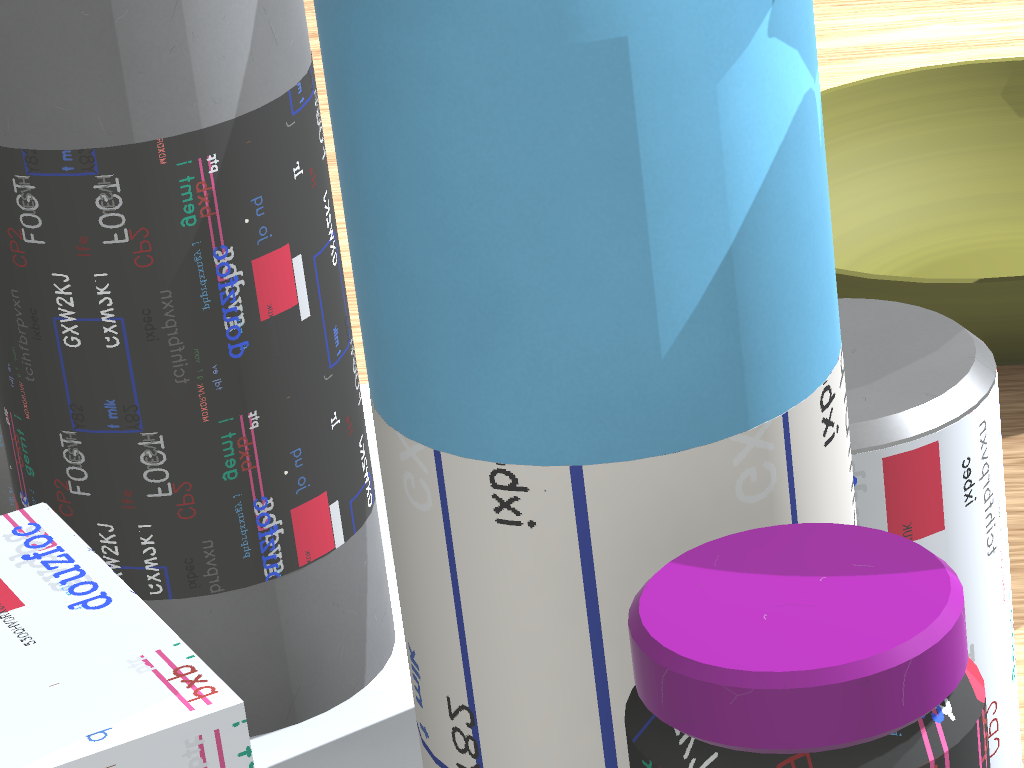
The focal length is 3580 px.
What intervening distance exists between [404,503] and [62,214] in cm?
18.8

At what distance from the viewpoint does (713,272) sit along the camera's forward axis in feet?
2.02

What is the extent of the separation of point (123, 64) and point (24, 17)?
0.02 m

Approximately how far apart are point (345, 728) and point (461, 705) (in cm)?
20.8

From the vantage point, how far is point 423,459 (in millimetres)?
642

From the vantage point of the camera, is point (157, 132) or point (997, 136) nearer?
point (157, 132)

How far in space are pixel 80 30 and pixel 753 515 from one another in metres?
0.23

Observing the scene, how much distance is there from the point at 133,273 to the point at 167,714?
366 mm

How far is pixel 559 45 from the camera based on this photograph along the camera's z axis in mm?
593

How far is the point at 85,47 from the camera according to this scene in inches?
31.22

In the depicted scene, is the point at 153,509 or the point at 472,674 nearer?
the point at 472,674

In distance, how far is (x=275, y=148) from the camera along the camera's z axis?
822 mm

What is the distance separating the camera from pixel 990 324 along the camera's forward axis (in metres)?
0.96

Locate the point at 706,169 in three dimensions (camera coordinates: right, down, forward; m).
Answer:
(0.033, -0.036, 0.608)

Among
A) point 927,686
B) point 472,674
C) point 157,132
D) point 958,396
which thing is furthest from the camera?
point 157,132

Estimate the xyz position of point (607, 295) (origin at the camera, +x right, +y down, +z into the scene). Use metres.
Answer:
(0.016, -0.015, 0.612)

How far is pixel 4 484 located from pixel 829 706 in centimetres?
46.8

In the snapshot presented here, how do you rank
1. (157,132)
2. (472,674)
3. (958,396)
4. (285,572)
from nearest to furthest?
(472,674)
(958,396)
(157,132)
(285,572)

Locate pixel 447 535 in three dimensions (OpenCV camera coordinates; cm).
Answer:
(-1.2, 2.7, 64.5)

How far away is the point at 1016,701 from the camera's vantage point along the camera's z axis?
0.79 meters

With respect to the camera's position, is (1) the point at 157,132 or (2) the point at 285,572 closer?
(1) the point at 157,132

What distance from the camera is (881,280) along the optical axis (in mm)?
963

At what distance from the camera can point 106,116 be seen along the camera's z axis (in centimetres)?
80.0
